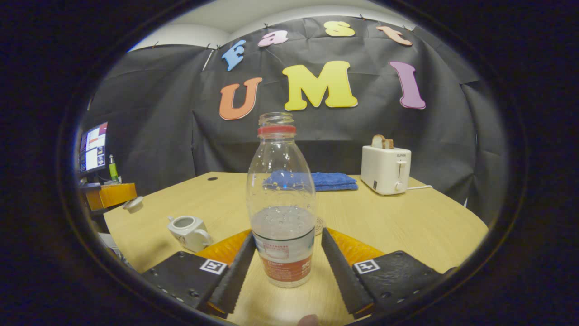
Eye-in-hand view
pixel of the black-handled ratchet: No black-handled ratchet in view
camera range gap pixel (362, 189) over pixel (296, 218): 0.353 metres
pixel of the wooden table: (407, 226)
